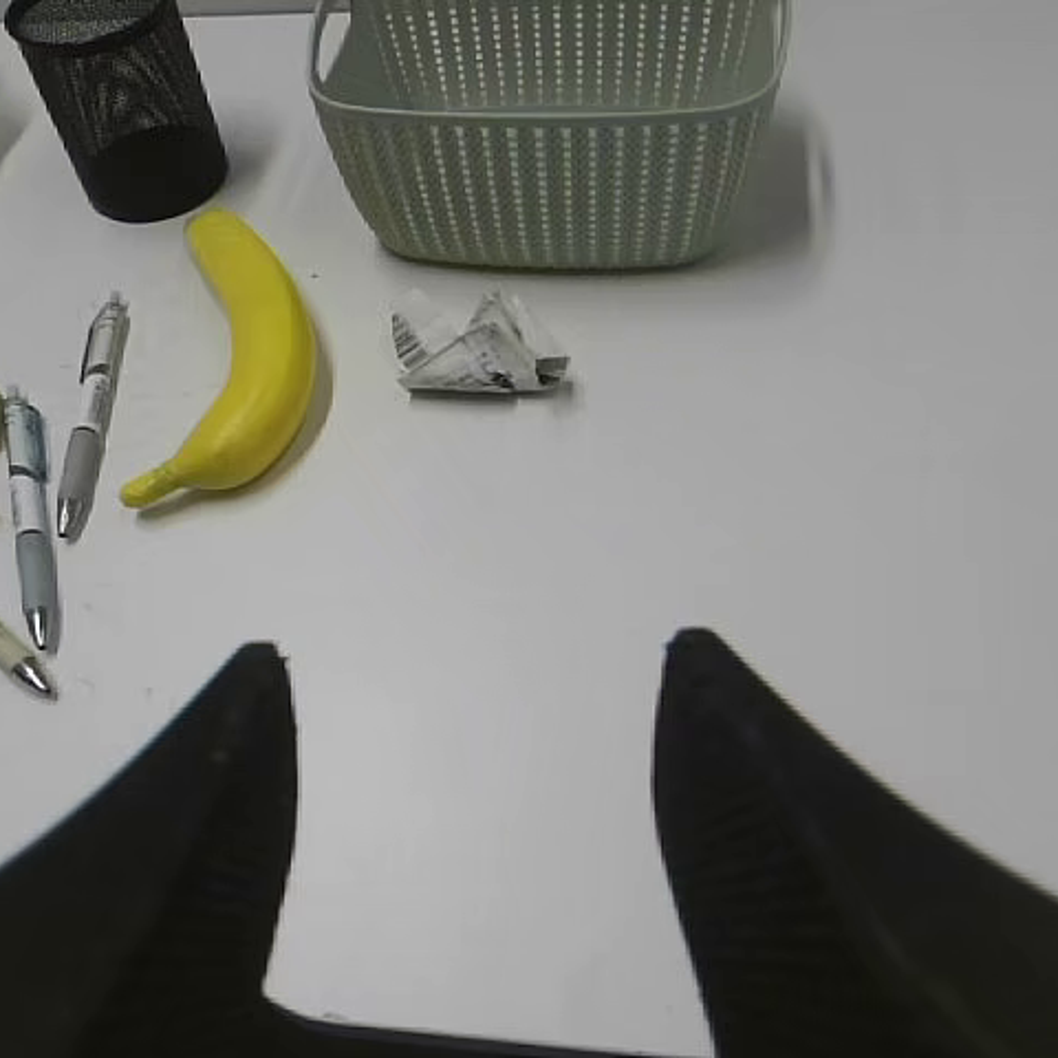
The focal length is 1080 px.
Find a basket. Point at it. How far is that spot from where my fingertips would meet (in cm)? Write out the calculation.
Where the fingertips would meet: pixel (477, 714), depth ≈ 12.1 cm
Basket: pixel (510, 133), depth ≈ 44.4 cm
Forward = object depth - fingertip depth = 44.4 - 12.1 = 32.3 cm
Right of the fingertips ≈ 1.0 cm
Down from the fingertips ≈ -17.0 cm
Straight-line distance = √(forward² + right² + down²) = √(32.3² + 1.0² + (-17.0)²) = 36.5 cm
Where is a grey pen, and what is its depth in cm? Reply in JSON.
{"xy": [109, 336], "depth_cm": 50.9}
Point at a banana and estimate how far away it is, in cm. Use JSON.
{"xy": [254, 417], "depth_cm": 43.5}
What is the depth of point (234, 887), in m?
0.095
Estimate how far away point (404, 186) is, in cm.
48.0
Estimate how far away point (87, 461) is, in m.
0.460
